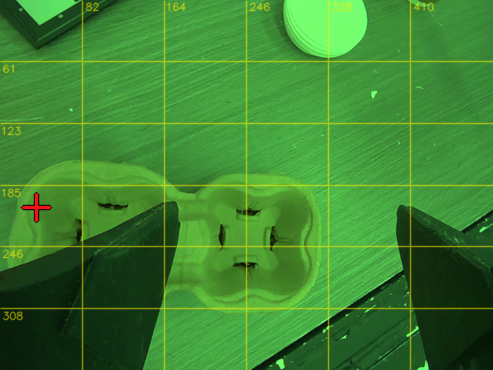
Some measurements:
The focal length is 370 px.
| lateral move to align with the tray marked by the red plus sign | Left 16.5cm. |
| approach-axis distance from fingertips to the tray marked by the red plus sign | 5.1cm. |
